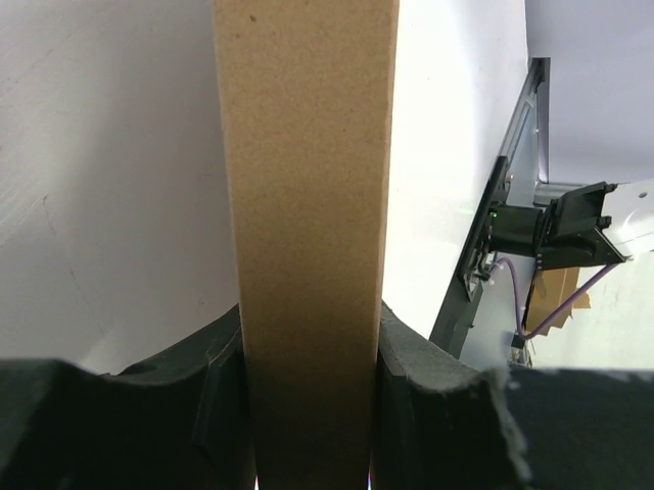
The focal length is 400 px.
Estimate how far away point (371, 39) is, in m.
0.062
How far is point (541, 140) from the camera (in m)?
0.718
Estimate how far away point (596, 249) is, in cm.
42.3
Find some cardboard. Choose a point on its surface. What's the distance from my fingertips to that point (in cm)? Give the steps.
Where the fingertips would meet: at (319, 292), depth ≈ 15.0 cm
Cardboard: at (308, 66), depth ≈ 6.4 cm
Forward = object depth − fingertip depth = 6.4 − 15.0 = -8.6 cm
Right of the fingertips ≈ 0.1 cm
Down from the fingertips ≈ -4.5 cm
Straight-line distance = √(forward² + right² + down²) = √((-8.6)² + 0.1² + (-4.5)²) = 9.7 cm
